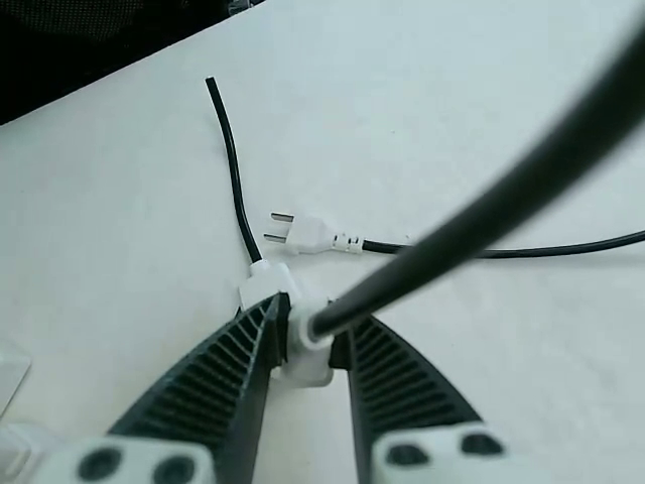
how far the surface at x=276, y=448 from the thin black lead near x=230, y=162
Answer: Approx. 15.3 cm
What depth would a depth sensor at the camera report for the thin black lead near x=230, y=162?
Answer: Approx. 26.5 cm
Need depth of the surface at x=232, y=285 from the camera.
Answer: Approx. 24.1 cm
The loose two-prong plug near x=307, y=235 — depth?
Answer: Approx. 21.8 cm
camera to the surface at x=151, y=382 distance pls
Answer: Approx. 23.5 cm
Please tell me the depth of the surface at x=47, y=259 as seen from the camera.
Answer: Approx. 28.9 cm
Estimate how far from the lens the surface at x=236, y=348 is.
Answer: Approx. 10.7 cm
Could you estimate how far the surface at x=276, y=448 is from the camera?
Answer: Approx. 20.4 cm
